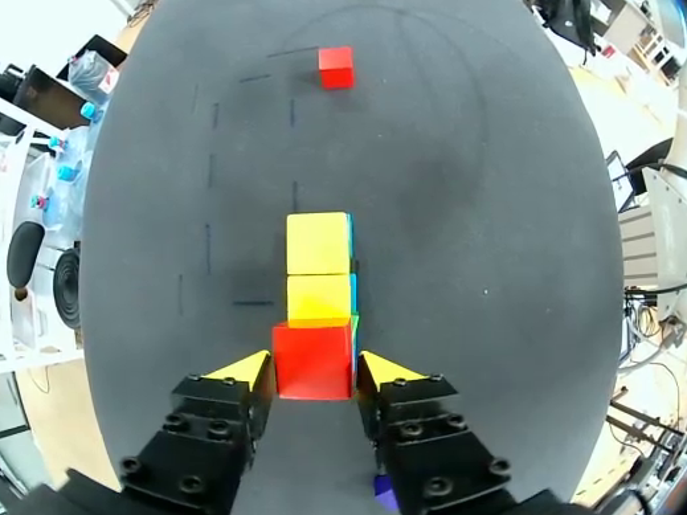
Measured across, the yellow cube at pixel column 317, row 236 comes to 1.2 inches.
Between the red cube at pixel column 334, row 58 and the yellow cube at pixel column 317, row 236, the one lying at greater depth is the red cube.
